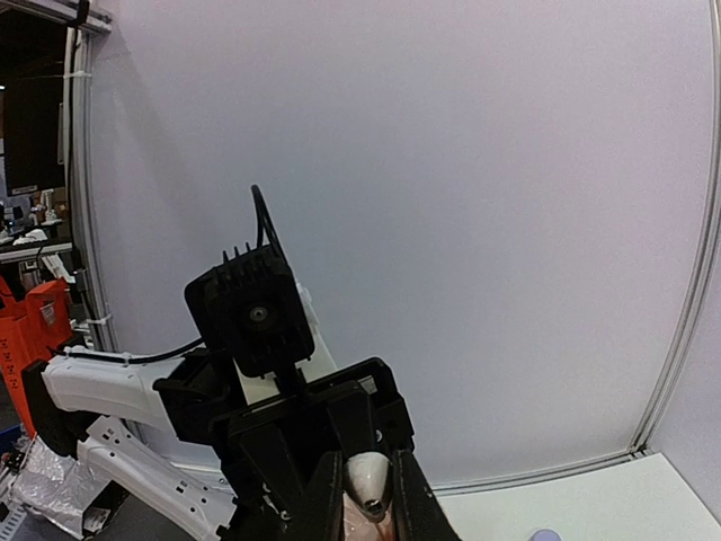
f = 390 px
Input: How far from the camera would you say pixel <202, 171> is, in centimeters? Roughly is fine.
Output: 45 centimeters
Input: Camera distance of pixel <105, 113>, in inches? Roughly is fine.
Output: 17 inches
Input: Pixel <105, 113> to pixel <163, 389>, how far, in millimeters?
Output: 401 millimeters
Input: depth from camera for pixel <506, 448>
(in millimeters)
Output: 617 millimeters
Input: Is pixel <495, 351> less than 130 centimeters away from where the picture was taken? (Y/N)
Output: Y
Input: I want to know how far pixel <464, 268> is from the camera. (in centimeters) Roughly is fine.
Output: 51 centimeters
